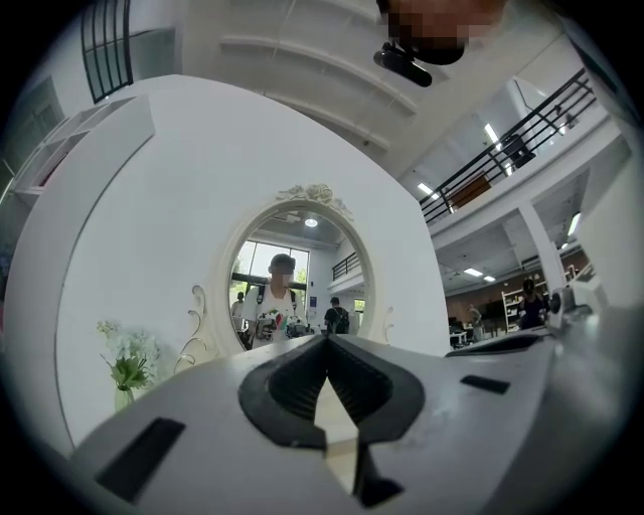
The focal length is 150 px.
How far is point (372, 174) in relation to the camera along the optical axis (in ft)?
2.989

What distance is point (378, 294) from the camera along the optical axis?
1.663 ft

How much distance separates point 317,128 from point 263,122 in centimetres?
43.0

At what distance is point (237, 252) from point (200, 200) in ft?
0.757

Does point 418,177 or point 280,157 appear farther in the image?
point 418,177

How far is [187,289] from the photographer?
302mm

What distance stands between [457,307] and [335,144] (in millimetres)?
6999

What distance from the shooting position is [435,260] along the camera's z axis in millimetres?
900

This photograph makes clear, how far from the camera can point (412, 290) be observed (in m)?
0.626

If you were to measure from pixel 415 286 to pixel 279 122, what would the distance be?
1.215m

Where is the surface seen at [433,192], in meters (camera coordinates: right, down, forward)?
(2.466, -1.495, 2.839)

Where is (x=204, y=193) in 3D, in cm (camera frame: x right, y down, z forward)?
(-39.7, -21.7, 40.6)

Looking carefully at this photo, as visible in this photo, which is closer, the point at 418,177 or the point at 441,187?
the point at 441,187

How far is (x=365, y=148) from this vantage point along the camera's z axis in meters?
4.169

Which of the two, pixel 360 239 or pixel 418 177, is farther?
pixel 418 177

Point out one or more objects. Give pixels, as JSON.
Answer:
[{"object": "mirror", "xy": [294, 287]}]

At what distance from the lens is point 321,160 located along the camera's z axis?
2.356 feet

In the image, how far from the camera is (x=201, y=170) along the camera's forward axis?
0.428 metres
